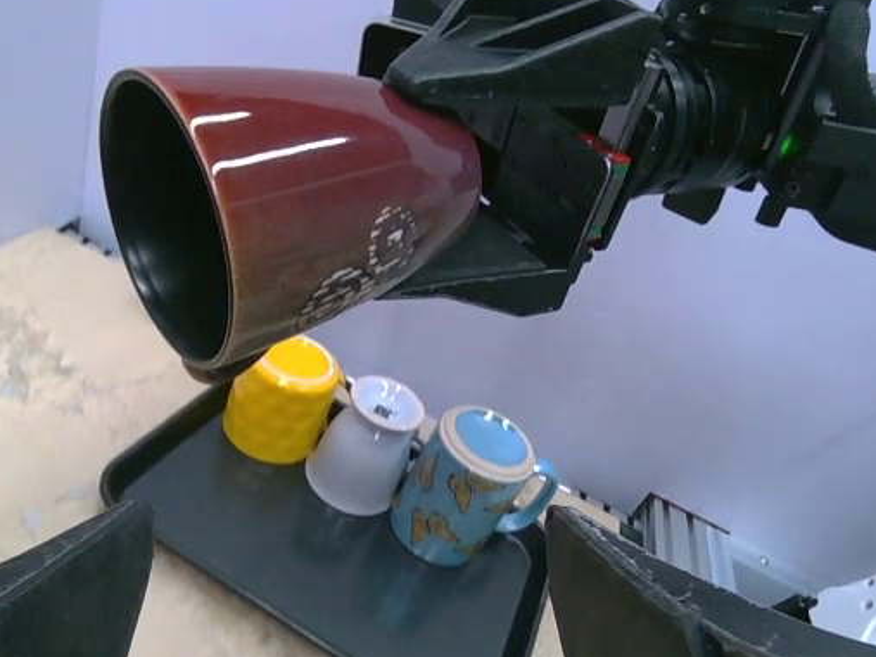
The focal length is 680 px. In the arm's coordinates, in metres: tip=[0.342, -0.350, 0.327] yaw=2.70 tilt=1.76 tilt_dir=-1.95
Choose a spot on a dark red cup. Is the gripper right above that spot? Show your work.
Dark red cup: at (279, 196)
Where the gripper would land: below the picture
Error right in the picture ≈ -0.031 m
Error up in the picture ≈ 0.030 m
Picture right, in the arm's axes = (cos(yaw), sin(yaw)) = (cos(2.70), sin(2.70)) = (-0.904, 0.427)
Picture up, in the arm's axes = (-sin(yaw), cos(yaw)) = (-0.427, -0.904)
Move = error right × picture right + error up × picture up = -0.031 × (-0.904, 0.427) + 0.030 × (-0.427, -0.904) = (0.015, -0.040) m
Goal = tip + move = (0.342, -0.350) + (0.015, -0.040) = (0.357, -0.390) m
Distance to move = √(0.015² + (-0.040)²) = 0.043 m
Lined up (within 0.02 m)? 0.043 ≥ 0.02, so no
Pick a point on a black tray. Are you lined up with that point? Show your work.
Black tray: at (444, 635)
Where the gripper would land: below the picture
Error right in the picture ≈ 0.159 m
Error up in the picture ≈ 0.206 m
Picture right, in the arm's axes = (cos(yaw), sin(yaw)) = (cos(2.70), sin(2.70)) = (-0.904, 0.427)
Picture up, in the arm's axes = (-sin(yaw), cos(yaw)) = (-0.427, -0.904)
Move = error right × picture right + error up × picture up = 0.159 × (-0.904, 0.427) + 0.206 × (-0.427, -0.904) = (-0.232, -0.118) m
Goal = tip + move = (0.342, -0.350) + (-0.232, -0.118) = (0.110, -0.468) m
Distance to move = √((-0.232)² + (-0.118)²) = 0.260 m
Lined up (within 0.02 m)? 0.260 ≥ 0.02, so no
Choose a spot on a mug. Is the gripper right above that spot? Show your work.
Mug: at (356, 467)
Where the gripper would land: below the picture
Error right in the picture ≈ 0.071 m
Error up in the picture ≈ 0.313 m
Picture right, in the arm's axes = (cos(yaw), sin(yaw)) = (cos(2.70), sin(2.70)) = (-0.904, 0.427)
Picture up, in the arm's axes = (-sin(yaw), cos(yaw)) = (-0.427, -0.904)
Move = error right × picture right + error up × picture up = 0.071 × (-0.904, 0.427) + 0.313 × (-0.427, -0.904) = (-0.198, -0.253) m
Goal = tip + move = (0.342, -0.350) + (-0.198, -0.253) = (0.144, -0.603) m
Distance to move = √((-0.198)² + (-0.253)²) = 0.321 m
Lined up (within 0.02 m)? 0.321 ≥ 0.02, so no
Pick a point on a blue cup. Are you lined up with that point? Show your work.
Blue cup: at (455, 498)
Where the gripper would land: below the picture
Error right in the picture ≈ 0.144 m
Error up in the picture ≈ 0.275 m
Picture right, in the arm's axes = (cos(yaw), sin(yaw)) = (cos(2.70), sin(2.70)) = (-0.904, 0.427)
Picture up, in the arm's axes = (-sin(yaw), cos(yaw)) = (-0.427, -0.904)
Move = error right × picture right + error up × picture up = 0.144 × (-0.904, 0.427) + 0.275 × (-0.427, -0.904) = (-0.248, -0.187) m
Goal = tip + move = (0.342, -0.350) + (-0.248, -0.187) = (0.094, -0.537) m
Distance to move = √((-0.248)² + (-0.187)²) = 0.311 m
Lined up (within 0.02 m)? 0.311 ≥ 0.02, so no
